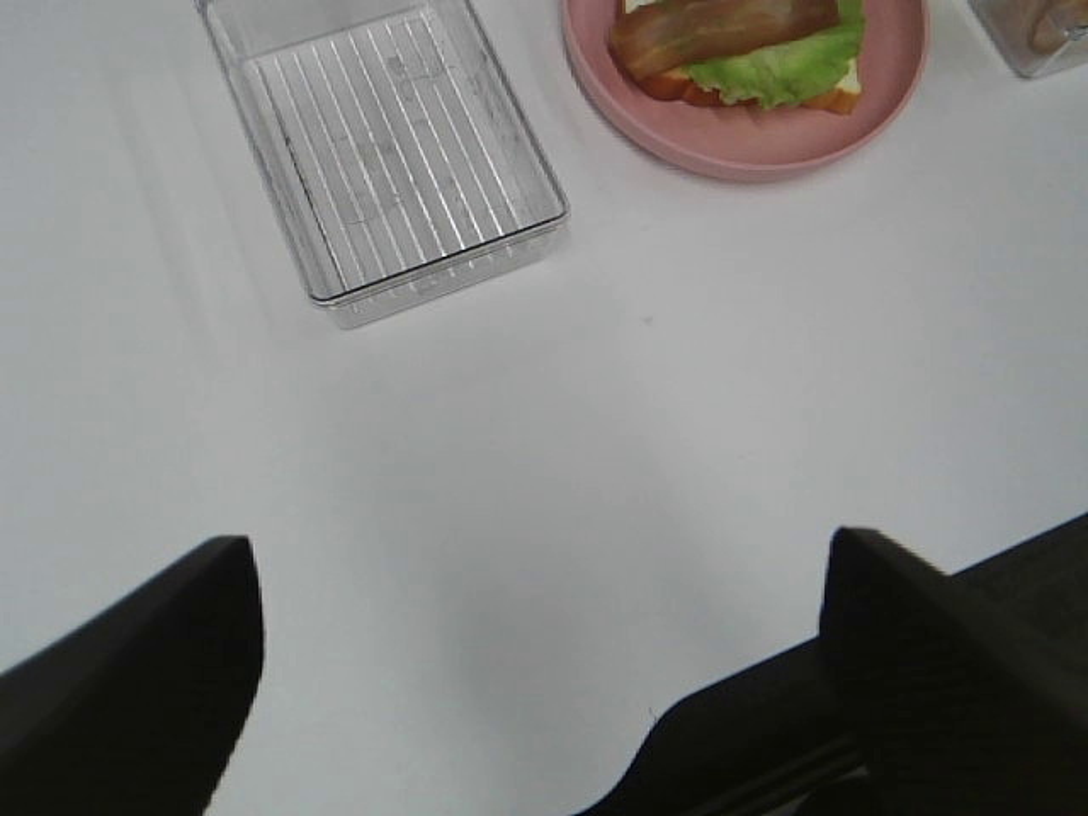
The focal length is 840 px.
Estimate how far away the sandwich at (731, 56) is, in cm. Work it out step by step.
Actual size ≈ 13.3 cm
Edge pixels: (614, 56), (857, 56)
Apparent size = 857 − 614 = 243 px
Distance from the camera = focal length × actual size / apparent size = 840 × 13.3 / 243 = 46.0 cm
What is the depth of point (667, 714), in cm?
38.3
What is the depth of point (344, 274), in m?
0.446
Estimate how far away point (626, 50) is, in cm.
46.8
